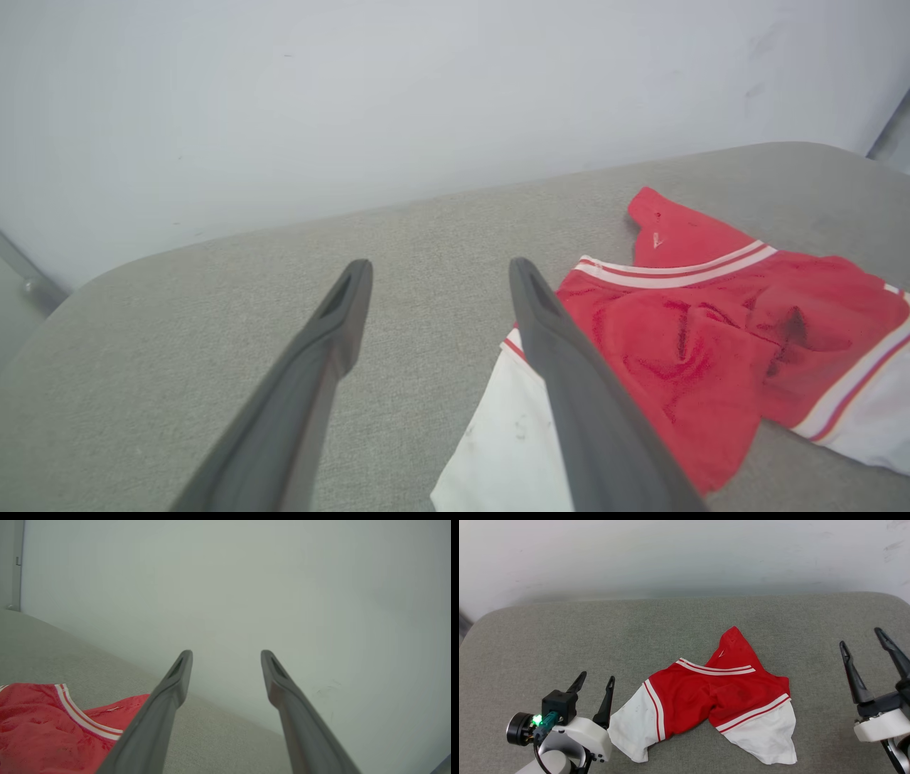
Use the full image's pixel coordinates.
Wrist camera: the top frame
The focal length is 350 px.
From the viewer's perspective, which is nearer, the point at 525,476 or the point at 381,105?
the point at 525,476

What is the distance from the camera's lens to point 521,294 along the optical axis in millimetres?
93

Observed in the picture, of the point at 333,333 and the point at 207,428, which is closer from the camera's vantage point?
the point at 333,333

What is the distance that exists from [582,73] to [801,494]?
1.928ft

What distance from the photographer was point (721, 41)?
23.55 inches

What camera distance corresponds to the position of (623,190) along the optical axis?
0.43 metres

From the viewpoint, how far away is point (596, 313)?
0.26 meters

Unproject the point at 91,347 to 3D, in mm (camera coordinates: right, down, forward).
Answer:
(-324, 94, 292)

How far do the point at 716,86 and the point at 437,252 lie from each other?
67.5 cm

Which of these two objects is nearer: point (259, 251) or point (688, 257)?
point (688, 257)

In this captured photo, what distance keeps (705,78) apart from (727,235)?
49.7cm

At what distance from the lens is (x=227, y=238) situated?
0.43 metres

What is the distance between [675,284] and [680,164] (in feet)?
0.96

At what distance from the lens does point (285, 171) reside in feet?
1.88

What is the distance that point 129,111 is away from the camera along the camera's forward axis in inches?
18.56

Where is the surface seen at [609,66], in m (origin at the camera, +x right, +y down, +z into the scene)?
(0.264, -0.301, 0.583)

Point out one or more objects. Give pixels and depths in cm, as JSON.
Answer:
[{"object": "garment", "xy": [675, 335], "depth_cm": 22.9}]

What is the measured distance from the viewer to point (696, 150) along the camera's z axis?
28.66 inches
